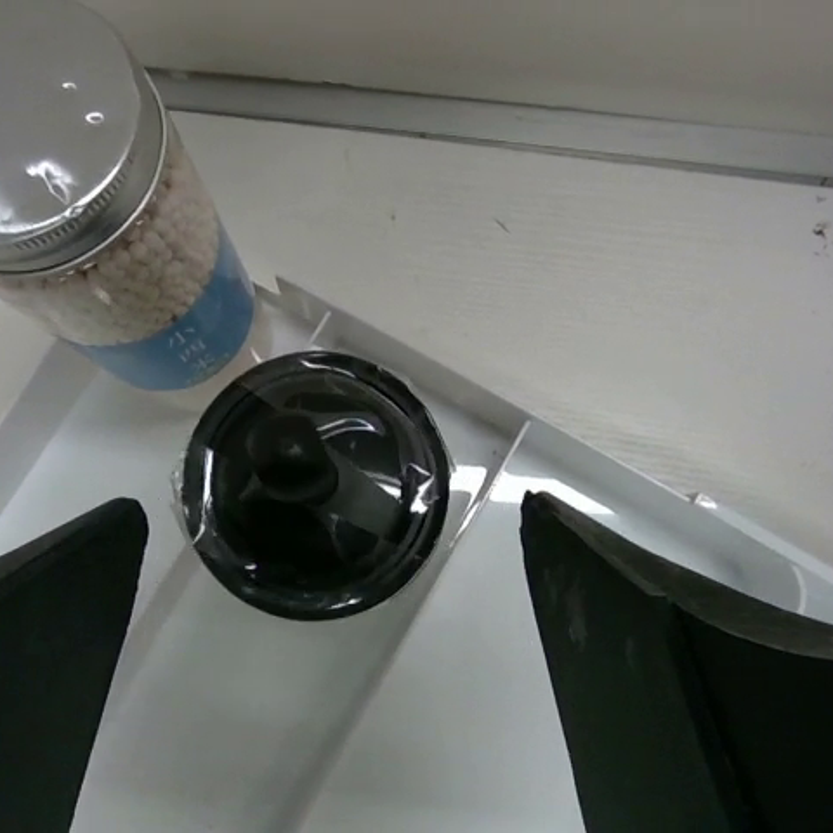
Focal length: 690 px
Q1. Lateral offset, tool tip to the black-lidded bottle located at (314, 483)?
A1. Left: 0.003 m.

